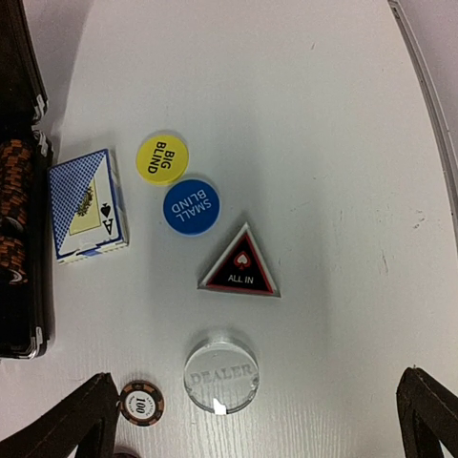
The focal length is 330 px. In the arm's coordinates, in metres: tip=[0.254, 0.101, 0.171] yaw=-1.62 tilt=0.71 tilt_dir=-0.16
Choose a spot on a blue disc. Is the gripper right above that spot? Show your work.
Blue disc: pixel (192, 204)
Where the gripper would land: (236, 343)
Error right in the image: about -0.039 m
Error up in the image: about 0.119 m
Image right, in the arm's axes = (cos(yaw), sin(yaw)) = (cos(-1.62), sin(-1.62)) = (-0.049, -0.999)
Image up, in the arm's axes = (-sin(yaw), cos(yaw)) = (0.999, -0.049)
Move = error right * image right + error up * image up = -0.039 * (-0.049, -0.999) + 0.119 * (0.999, -0.049) = (0.121, 0.033) m
Target = tip + move = (0.254, 0.101) + (0.121, 0.033) = (0.375, 0.134) m
Length of the move = sqrt(0.121^2 + 0.033^2) = 0.125 m
Lined up (within 0.02 m)? 0.125 >= 0.02, so no
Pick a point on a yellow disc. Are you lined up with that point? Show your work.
Yellow disc: pixel (162, 159)
Where the gripper would land: (236, 343)
Error right in the image: about -0.069 m
Error up in the image: about 0.163 m
Image right, in the arm's axes = (cos(yaw), sin(yaw)) = (cos(-1.62), sin(-1.62)) = (-0.049, -0.999)
Image up, in the arm's axes = (-sin(yaw), cos(yaw)) = (0.999, -0.049)
Move = error right * image right + error up * image up = -0.069 * (-0.049, -0.999) + 0.163 * (0.999, -0.049) = (0.166, 0.061) m
Target = tip + move = (0.254, 0.101) + (0.166, 0.061) = (0.420, 0.162) m
Length of the move = sqrt(0.166^2 + 0.061^2) = 0.177 m
Lined up (within 0.02 m)? 0.177 >= 0.02, so no
